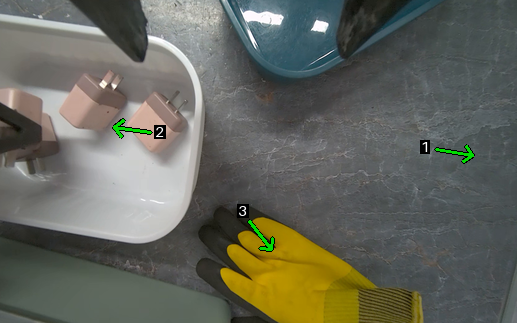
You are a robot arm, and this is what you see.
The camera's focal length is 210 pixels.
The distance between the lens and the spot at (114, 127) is 9 inches.
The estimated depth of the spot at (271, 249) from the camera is 9 inches.
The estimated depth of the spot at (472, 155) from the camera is 10 inches.
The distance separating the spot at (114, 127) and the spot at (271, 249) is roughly 8 inches.
